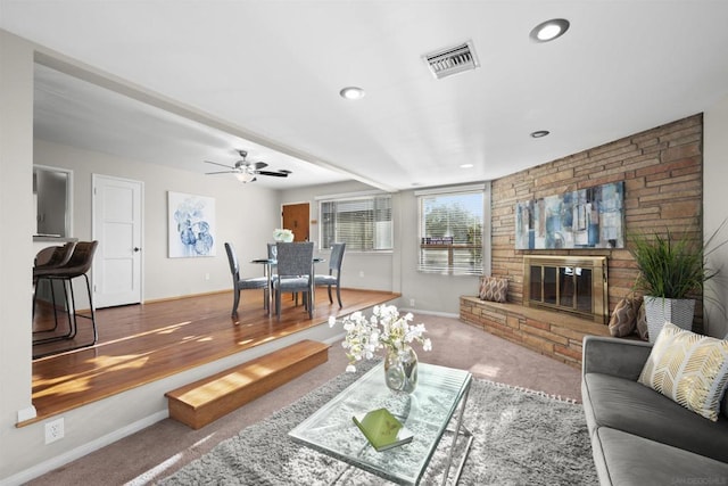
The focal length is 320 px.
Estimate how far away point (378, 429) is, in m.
1.397
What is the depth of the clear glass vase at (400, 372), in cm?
174.7
